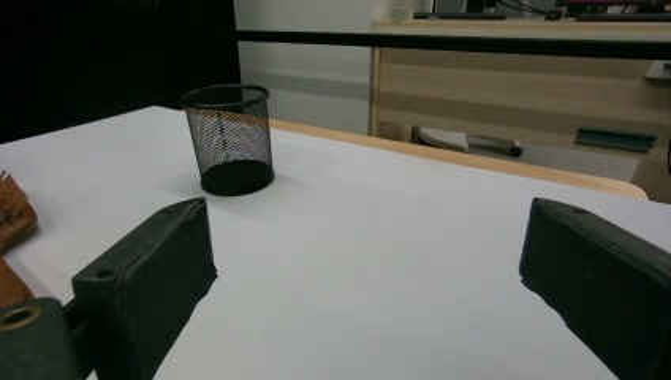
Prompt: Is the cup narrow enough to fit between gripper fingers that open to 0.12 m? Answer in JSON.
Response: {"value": true}

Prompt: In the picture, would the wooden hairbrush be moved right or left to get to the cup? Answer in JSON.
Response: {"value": "right"}

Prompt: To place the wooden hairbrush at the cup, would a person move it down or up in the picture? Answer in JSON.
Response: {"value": "up"}

